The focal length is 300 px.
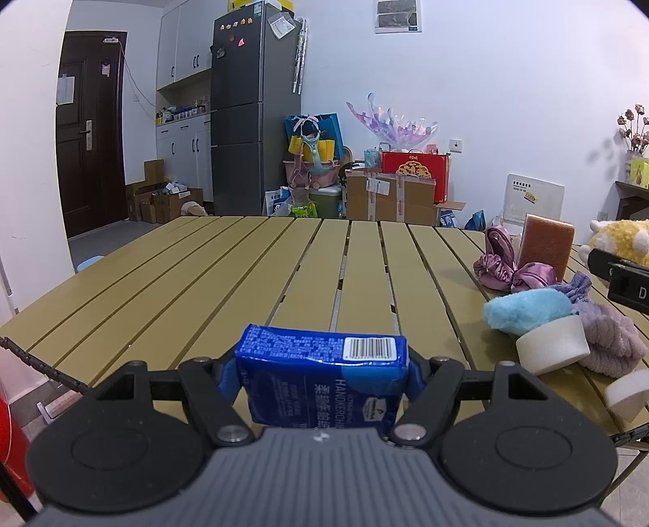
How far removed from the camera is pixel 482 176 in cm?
179.4

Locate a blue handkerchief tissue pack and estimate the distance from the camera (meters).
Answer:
[322,377], 0.105 meters

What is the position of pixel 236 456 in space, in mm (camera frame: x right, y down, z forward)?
(-17, 37, 49)

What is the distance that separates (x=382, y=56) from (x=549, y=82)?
1.213 metres

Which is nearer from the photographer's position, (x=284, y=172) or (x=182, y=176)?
(x=284, y=172)

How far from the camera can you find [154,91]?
7.933 feet

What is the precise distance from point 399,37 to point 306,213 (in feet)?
4.846

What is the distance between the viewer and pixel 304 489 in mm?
42

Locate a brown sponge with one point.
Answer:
(545, 245)

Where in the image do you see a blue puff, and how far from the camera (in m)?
[527, 312], 0.208 m

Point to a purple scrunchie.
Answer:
[612, 343]

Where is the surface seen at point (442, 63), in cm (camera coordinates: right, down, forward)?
(81.4, -141.5, 160.6)

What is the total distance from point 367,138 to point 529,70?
1.326 m

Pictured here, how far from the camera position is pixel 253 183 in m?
2.029

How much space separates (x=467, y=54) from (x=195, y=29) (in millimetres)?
2356

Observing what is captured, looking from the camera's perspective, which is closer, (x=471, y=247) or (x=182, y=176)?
(x=471, y=247)

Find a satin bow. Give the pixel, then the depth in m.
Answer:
[511, 271], 0.314 m

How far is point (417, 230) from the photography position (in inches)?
22.63

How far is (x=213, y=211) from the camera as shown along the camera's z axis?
2.304 m

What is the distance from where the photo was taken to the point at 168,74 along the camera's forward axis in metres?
2.285

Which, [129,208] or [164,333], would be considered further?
[129,208]

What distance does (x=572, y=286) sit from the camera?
24.9cm

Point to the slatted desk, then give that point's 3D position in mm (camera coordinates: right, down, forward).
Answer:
(308, 259), at (-22, -14, 421)
